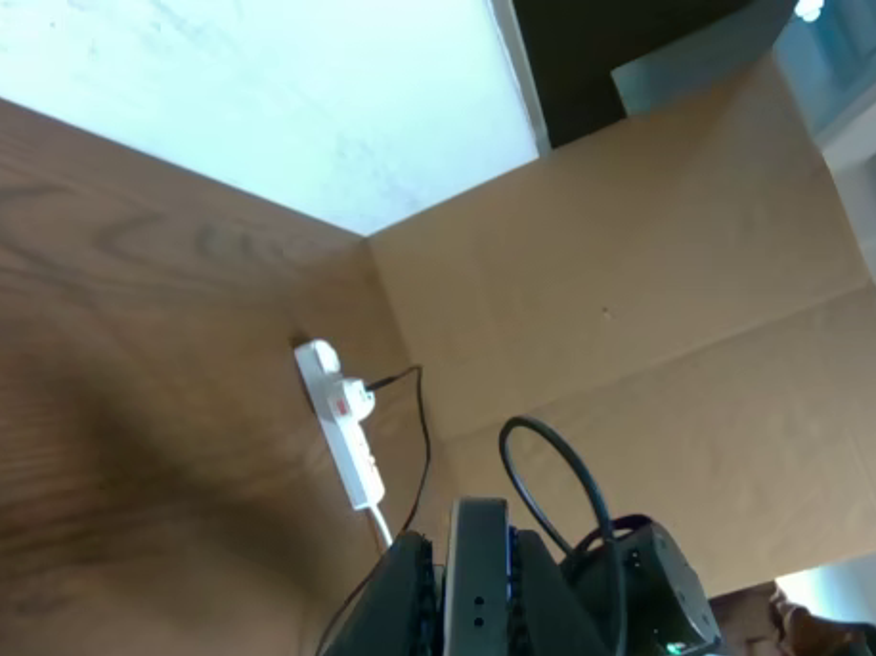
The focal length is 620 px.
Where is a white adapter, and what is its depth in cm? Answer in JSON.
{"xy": [341, 400], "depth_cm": 71.7}
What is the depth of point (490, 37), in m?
0.611
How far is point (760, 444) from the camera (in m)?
1.007
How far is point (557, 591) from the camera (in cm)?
7.3
